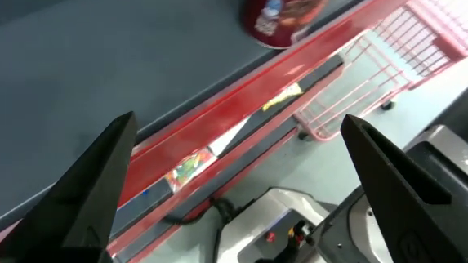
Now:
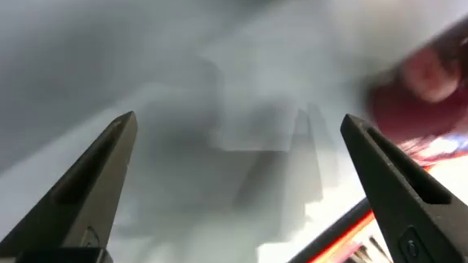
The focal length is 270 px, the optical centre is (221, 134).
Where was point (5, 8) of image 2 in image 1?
out of view
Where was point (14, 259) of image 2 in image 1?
on the gripper
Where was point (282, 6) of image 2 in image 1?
out of view
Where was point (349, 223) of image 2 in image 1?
[241, 79]
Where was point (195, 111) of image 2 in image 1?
[131, 8]
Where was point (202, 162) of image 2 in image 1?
[135, 38]
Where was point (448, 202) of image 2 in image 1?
on the gripper
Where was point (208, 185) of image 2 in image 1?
[139, 52]
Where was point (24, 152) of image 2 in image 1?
out of view
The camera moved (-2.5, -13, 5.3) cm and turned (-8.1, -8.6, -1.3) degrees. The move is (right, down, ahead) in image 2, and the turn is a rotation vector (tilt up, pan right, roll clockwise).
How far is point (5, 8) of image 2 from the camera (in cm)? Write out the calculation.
Same point in image 1: out of view, so can't triangulate
Depth by eye ≈ 18.7 cm
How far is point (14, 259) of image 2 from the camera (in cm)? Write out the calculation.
Same point in image 1: it moves with the camera, so can't triangulate
Depth by eye ≈ 6.3 cm
